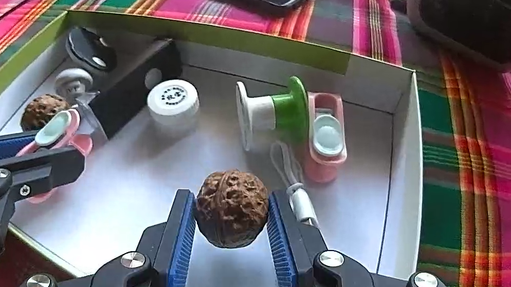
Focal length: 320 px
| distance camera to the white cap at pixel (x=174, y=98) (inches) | 6.4 |
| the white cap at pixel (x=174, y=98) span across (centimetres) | 2.6 |
